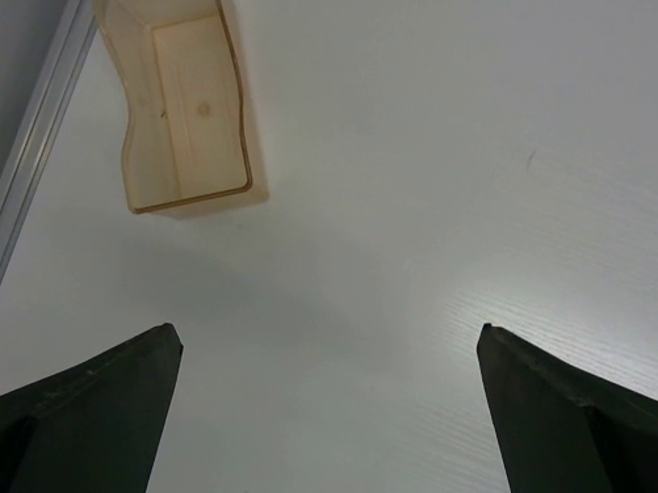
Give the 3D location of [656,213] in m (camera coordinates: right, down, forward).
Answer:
(0.227, -0.023, 0.347)

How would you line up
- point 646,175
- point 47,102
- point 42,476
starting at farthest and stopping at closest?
point 47,102 > point 646,175 > point 42,476

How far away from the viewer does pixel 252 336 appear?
1.228 ft

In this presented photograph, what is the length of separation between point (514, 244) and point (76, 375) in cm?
31.3

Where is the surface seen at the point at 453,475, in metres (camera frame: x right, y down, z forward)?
(0.088, 0.161, 0.350)

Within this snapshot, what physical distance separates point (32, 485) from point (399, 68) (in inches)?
13.89

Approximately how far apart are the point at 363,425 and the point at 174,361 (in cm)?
24.3

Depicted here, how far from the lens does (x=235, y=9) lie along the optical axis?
39.4 cm

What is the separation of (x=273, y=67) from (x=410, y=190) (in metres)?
0.14

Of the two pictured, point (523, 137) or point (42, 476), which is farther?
point (523, 137)

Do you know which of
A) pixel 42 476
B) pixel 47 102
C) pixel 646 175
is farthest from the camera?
pixel 47 102

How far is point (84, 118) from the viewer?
40.3 centimetres

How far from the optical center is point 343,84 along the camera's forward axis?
0.38 meters

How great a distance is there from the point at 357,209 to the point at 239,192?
9.4 centimetres

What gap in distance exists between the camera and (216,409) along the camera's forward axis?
374 millimetres

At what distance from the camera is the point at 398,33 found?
37.8cm

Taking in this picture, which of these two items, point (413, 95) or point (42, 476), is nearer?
point (42, 476)

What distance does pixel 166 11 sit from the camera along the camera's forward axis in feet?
1.25

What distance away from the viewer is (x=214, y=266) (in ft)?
1.25

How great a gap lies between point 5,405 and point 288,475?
1.012ft

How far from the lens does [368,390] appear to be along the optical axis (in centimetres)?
36.2

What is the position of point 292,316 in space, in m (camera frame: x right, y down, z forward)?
(-0.026, 0.051, 0.372)

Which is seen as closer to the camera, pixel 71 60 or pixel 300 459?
pixel 300 459
